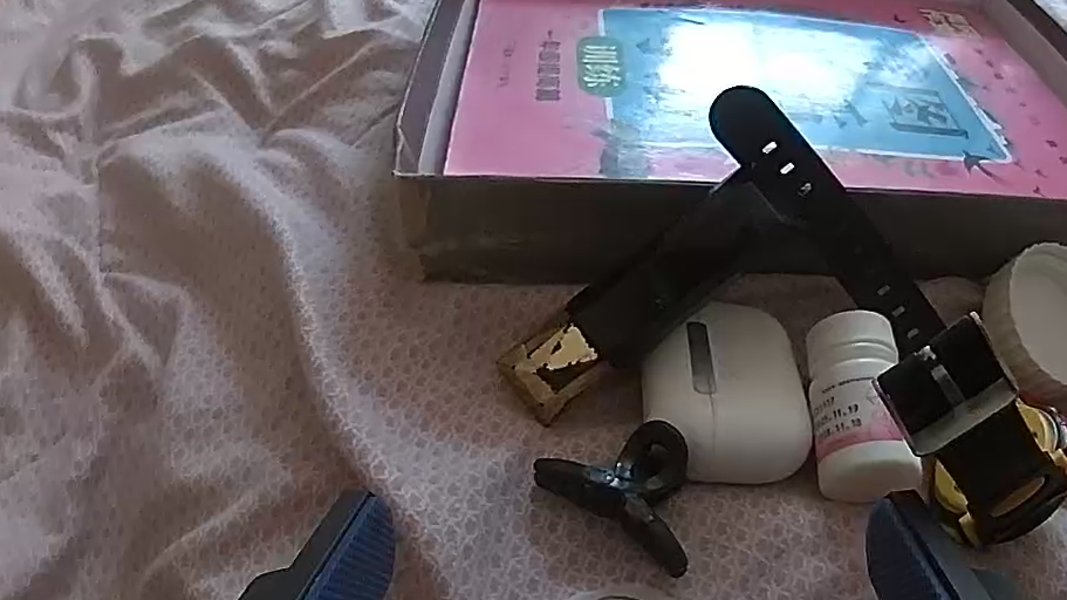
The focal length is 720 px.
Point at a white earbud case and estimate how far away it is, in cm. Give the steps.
Location: (726, 401)
Edges: (641, 390), (805, 396)
Span in pixels = √((805 − 641)² + (396 − 390)²) = 164 px
True span ≈ 4.3 cm
Distance from the camera = focal length × true span / span in pixels = 720 × 4.3 / 164 = 18.9 cm
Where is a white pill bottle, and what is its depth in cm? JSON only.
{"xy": [855, 413], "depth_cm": 17.3}
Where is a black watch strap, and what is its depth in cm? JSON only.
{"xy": [802, 196], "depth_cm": 19.3}
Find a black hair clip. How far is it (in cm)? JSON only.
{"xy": [621, 489], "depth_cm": 16.0}
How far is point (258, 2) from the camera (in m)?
0.314
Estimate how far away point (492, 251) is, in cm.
20.4
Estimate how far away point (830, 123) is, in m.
0.275
